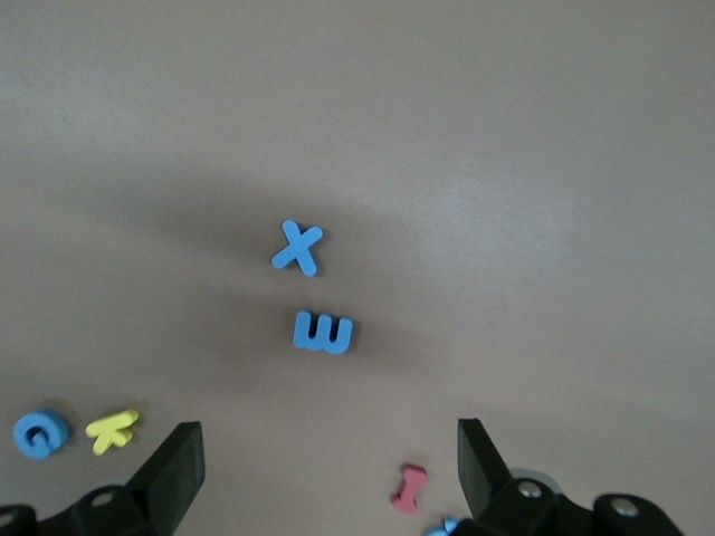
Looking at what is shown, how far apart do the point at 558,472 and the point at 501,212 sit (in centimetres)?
18.5

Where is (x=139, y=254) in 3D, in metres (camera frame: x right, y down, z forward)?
(-0.147, -0.011, 0.287)

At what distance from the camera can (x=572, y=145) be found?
0.896ft

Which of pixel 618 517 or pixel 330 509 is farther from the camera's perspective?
pixel 330 509

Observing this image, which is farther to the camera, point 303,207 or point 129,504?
point 303,207

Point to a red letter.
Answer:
(410, 487)

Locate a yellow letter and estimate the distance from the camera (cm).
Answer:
(113, 430), 29.2 cm

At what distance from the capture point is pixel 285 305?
290 mm

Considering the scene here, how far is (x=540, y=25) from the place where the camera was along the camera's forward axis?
26.5 cm

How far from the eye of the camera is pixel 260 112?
0.902 ft

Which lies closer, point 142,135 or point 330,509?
point 142,135

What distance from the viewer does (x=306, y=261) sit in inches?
10.99

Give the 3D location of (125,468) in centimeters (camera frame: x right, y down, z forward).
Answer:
(-16.6, 14.1, 30.3)

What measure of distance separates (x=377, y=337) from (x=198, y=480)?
16.3 cm

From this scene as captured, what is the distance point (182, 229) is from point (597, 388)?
29.8cm

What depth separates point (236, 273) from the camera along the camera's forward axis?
0.287 metres

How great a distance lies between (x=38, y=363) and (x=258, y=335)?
15.5 centimetres

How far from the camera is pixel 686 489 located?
296 mm

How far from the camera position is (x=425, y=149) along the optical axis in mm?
276
